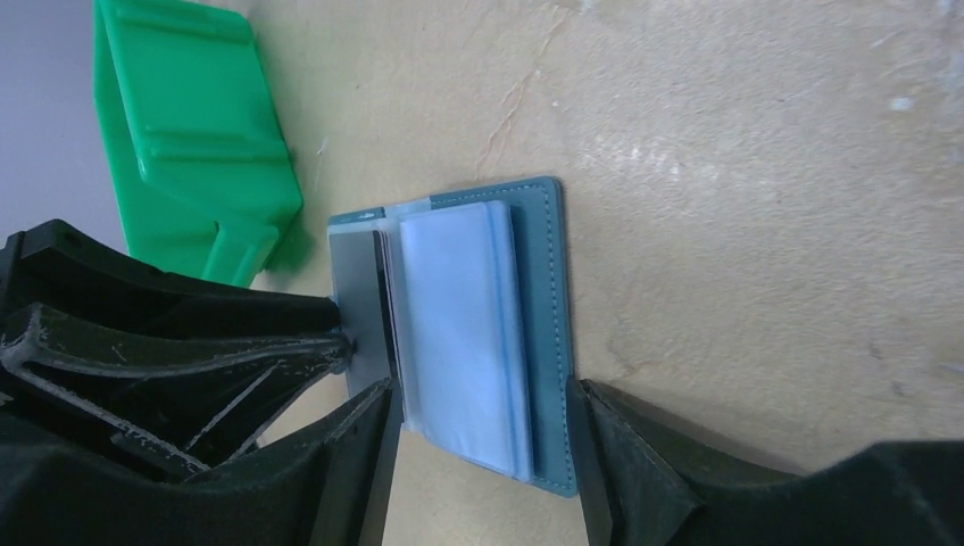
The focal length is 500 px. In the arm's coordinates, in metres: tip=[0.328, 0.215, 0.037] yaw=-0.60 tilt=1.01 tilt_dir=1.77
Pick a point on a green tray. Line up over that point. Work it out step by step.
Green tray: pixel (206, 184)
Spot straight below the gripper: (536, 351)
Error right in the image ≈ -0.190 m
Error up in the image ≈ 0.054 m
Image right, in the arm's axes = (cos(yaw), sin(yaw)) = (cos(-0.60), sin(-0.60)) = (0.825, -0.565)
Image up, in the arm's axes = (-sin(yaw), cos(yaw)) = (0.565, 0.825)
Move = error right × image right + error up × image up = -0.190 × (0.825, -0.565) + 0.054 × (0.565, 0.825) = (-0.126, 0.152) m
Goal = tip + move = (0.328, 0.215) + (-0.126, 0.152) = (0.202, 0.367) m
Distance to move = √((-0.126)² + 0.152²) = 0.197 m
Lined up before the move (within 0.02 m)? 0.197 ≥ 0.02, so no
